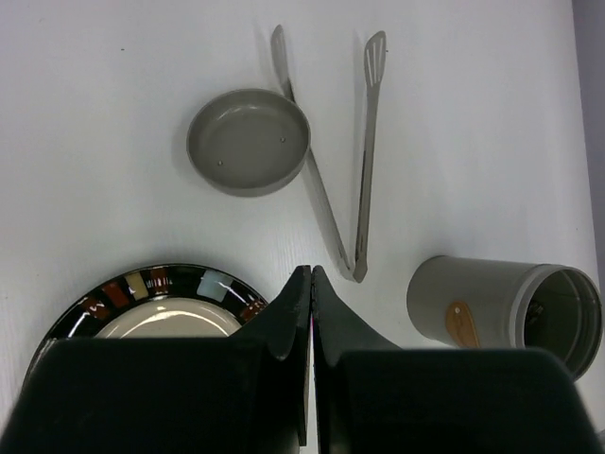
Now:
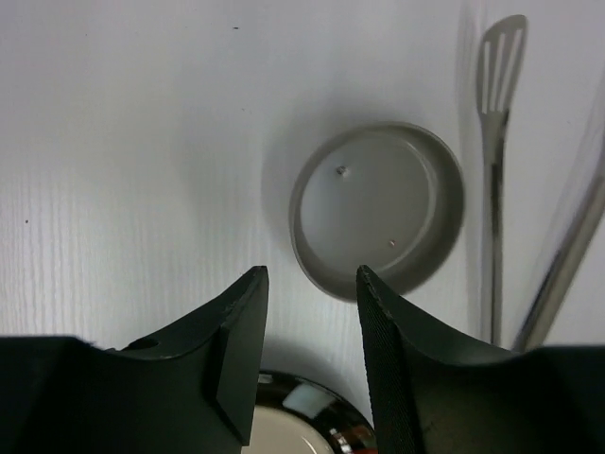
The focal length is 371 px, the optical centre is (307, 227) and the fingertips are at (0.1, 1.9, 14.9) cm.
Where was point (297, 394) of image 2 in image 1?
[205, 280]
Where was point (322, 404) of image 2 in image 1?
[225, 285]
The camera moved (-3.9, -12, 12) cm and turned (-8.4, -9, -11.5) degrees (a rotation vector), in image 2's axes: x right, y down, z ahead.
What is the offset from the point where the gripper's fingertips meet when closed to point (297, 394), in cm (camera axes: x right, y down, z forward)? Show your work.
Match in image 1: (205, 280)
Lens distortion: small
Without the rotation = (205, 280) rotated by (8.4, 9, 11.5) degrees = (263, 210)
Parallax in y = 210 - 394 = -184 px
Pixels from centre = 210 - 227 = -17 px
Depth = (focal length * move down - pixels from centre * move ahead) / parallax = (371 * (-12) - (-17) * 12) / (-184) = (-4452 - (-204)) / (-184) = -4248 / (-184) = 23.1 cm
Right of the camera = (x - centre x) * depth / focal length = (297 - 307) * 23.1 / 371 = -0.6 cm
Down from the camera = (y - centre y) * depth / focal length = (394 - 227) * 23.1 / 371 = 10.4 cm
From the fingertips = (right, down, depth) - fingertips = (-0.6, 10.4, 23.1) - (0.1, 1.9, 14.9) = (-0.7, 8.5, 8.2) cm
Between the fingers? no
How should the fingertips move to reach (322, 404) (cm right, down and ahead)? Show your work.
Match in image 1: (225, 285)
Lens distortion: small
Without the rotation = (225, 285) rotated by (8.4, 9, 11.5) degrees = (281, 219)
Parallax in y = 219 - 404 = -185 px
Pixels from centre = 219 - 227 = -8 px
Depth = (focal length * move down - pixels from centre * move ahead) / parallax = (371 * (-12) - (-8) * 12) / (-185) = (-4452 - (-96)) / (-185) = -4356 / (-185) = 23.5 cm
Right of the camera = (x - centre x) * depth / focal length = (322 - 307) * 23.5 / 371 = 1.0 cm
Down from the camera = (y - centre y) * depth / focal length = (404 - 227) * 23.5 / 371 = 11.2 cm
From the fingertips = (right, down, depth) - fingertips = (1.0, 11.2, 23.5) - (0.1, 1.9, 14.9) = (0.9, 9.3, 8.6) cm
Between the fingers? no
